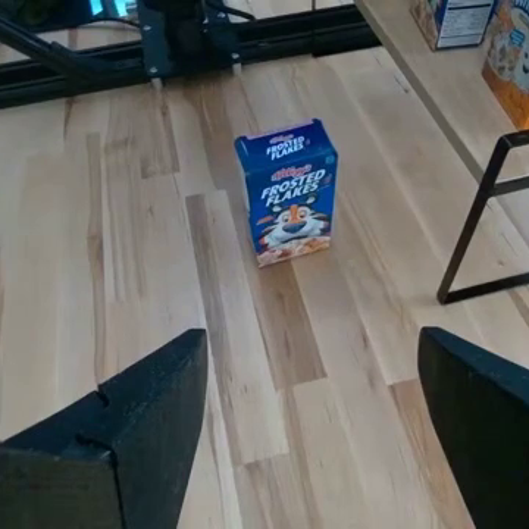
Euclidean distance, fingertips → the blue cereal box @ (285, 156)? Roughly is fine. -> 11 inches
